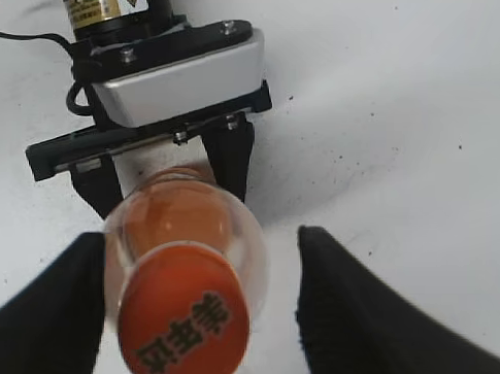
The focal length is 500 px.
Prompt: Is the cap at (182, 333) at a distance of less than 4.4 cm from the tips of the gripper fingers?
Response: yes

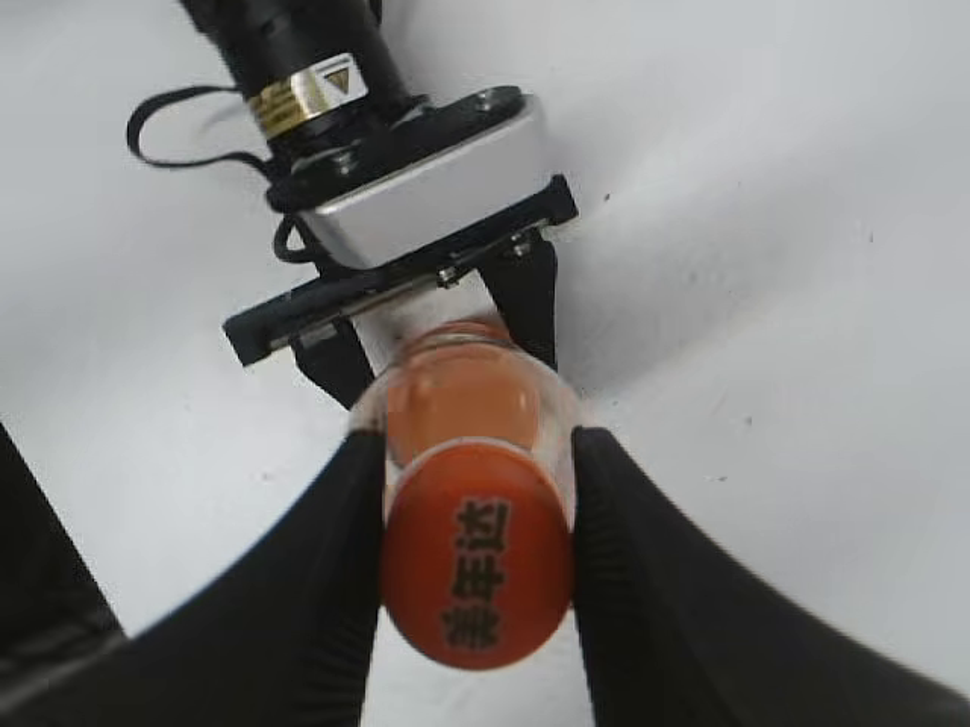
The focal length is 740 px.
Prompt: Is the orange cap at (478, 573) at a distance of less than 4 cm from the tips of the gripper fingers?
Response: yes

